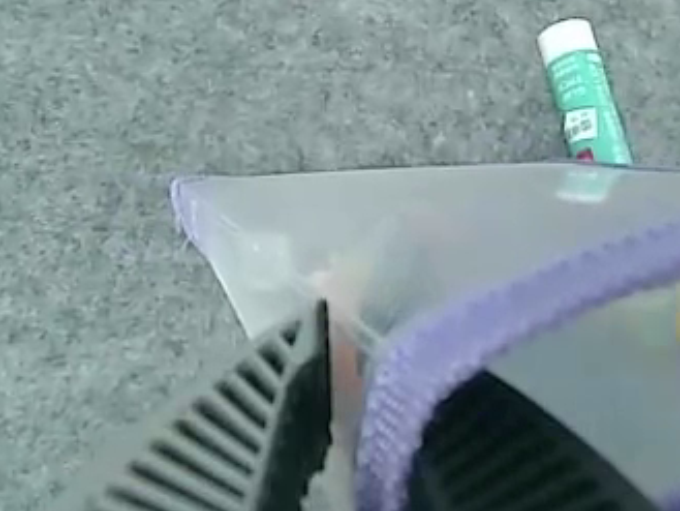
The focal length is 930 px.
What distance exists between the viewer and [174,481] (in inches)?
3.84

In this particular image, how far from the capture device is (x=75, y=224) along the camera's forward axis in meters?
0.300

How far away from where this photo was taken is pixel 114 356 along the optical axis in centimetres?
29.0

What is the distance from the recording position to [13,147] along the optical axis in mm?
306

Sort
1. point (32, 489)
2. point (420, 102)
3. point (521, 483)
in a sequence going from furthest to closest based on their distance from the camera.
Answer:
1. point (420, 102)
2. point (32, 489)
3. point (521, 483)

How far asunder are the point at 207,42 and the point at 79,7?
1.76 inches

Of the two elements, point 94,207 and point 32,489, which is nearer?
point 32,489

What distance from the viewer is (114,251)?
29.9cm

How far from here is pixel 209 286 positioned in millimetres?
299

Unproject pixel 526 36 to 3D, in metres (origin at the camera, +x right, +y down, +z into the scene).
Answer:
(0.070, -0.082, 0.342)

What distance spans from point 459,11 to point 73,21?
0.451ft

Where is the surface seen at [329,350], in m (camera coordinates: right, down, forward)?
(-0.001, 0.013, 0.132)

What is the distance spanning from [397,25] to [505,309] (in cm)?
25.3

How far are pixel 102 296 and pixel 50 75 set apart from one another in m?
0.078

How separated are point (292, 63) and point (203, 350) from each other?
10.5 cm

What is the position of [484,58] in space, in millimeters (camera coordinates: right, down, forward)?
(53, -72, 337)

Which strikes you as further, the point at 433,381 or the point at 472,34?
the point at 472,34

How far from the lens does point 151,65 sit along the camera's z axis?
1.048 feet

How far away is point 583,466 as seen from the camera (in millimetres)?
97

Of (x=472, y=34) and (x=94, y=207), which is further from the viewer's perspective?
(x=472, y=34)

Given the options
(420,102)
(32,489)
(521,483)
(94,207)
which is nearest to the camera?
(521,483)

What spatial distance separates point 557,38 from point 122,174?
159 mm

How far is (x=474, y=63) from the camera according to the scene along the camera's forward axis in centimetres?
33.6
